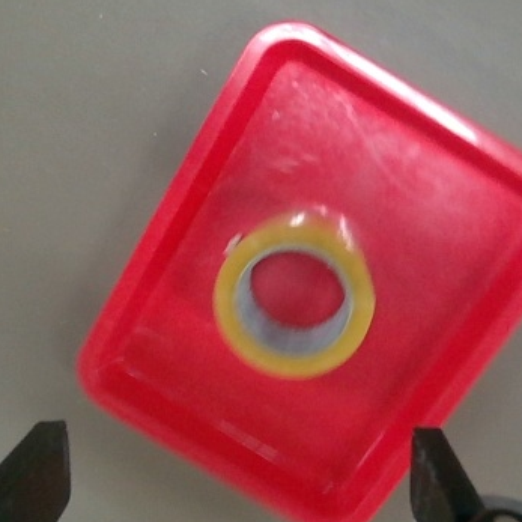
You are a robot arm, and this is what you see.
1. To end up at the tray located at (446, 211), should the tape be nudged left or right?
right
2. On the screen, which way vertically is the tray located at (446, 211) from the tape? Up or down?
up
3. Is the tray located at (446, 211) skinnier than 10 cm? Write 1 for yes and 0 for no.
0
